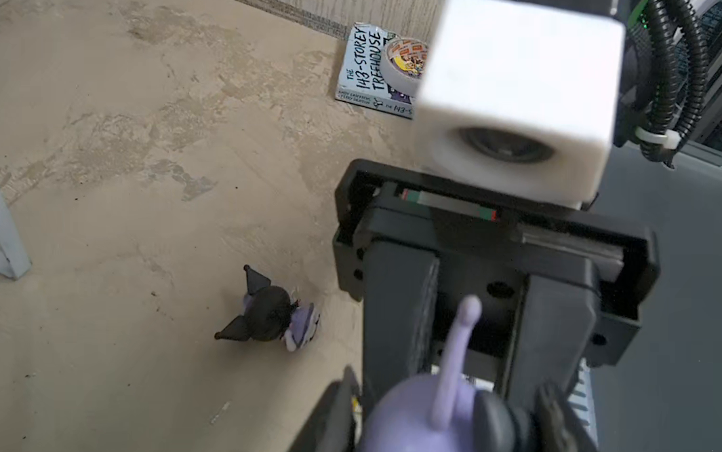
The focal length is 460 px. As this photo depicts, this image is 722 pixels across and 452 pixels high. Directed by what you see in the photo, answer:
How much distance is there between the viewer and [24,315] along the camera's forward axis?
375mm

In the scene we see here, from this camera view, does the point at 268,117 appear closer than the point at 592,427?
No

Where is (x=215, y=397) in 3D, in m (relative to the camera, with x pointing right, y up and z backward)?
(-0.094, -0.105, -0.360)

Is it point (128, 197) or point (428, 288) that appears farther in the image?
point (128, 197)

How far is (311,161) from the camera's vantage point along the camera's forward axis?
501 millimetres

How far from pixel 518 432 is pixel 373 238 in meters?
0.067

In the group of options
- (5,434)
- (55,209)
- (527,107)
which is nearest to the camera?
(527,107)

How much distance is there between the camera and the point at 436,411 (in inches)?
3.50

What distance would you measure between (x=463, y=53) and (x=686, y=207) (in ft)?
2.158

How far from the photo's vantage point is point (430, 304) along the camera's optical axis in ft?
0.421

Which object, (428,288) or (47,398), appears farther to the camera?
(47,398)

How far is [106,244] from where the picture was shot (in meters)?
0.413

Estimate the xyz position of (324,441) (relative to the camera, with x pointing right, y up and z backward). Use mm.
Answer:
(-5, -33, -85)

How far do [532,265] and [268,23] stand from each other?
0.608 m

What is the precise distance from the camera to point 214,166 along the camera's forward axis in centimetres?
47.7

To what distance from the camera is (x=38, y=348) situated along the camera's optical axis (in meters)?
0.364

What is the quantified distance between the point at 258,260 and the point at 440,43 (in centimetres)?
37.4

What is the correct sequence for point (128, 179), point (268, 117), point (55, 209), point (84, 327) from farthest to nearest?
point (268, 117), point (128, 179), point (55, 209), point (84, 327)

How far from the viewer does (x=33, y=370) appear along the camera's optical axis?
0.355 m

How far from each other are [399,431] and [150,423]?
0.984ft

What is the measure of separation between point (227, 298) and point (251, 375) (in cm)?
6.2

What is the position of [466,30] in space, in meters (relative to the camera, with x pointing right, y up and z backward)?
(0.016, 0.028, -0.066)

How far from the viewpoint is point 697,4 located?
0.916 ft
